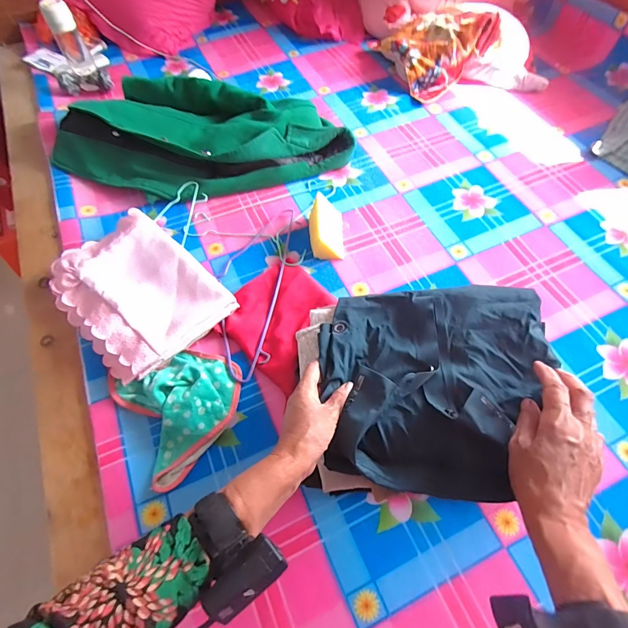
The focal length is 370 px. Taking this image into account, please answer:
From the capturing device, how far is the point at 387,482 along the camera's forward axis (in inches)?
15.51

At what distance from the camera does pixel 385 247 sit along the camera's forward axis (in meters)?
0.832

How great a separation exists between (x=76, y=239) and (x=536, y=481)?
3.108 feet

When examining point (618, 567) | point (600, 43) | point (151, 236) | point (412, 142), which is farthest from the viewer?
point (600, 43)

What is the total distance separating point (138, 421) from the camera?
0.636m

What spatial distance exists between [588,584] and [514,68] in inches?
50.74

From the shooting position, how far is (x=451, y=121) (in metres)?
1.038

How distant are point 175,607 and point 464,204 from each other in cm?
91.2

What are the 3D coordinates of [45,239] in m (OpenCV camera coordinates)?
(-0.615, -0.171, 0.839)

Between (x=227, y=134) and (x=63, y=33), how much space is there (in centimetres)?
60.0

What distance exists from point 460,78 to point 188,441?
1234mm

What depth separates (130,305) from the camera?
69.2cm

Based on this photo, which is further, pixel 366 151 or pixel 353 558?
pixel 366 151

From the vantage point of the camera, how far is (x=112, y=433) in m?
0.626

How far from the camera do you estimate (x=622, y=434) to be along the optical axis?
0.624m

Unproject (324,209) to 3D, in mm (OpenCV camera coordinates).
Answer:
(24, -236, 825)

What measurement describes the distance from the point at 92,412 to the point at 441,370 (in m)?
0.578

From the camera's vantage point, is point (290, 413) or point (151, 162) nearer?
point (290, 413)

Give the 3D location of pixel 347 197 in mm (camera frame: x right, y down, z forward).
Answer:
(82, -288, 902)

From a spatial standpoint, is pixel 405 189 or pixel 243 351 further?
pixel 405 189

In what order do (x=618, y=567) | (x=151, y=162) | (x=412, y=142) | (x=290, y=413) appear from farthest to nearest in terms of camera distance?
(x=412, y=142)
(x=151, y=162)
(x=618, y=567)
(x=290, y=413)

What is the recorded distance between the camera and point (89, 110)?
89.9 centimetres

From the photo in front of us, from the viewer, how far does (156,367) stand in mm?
661
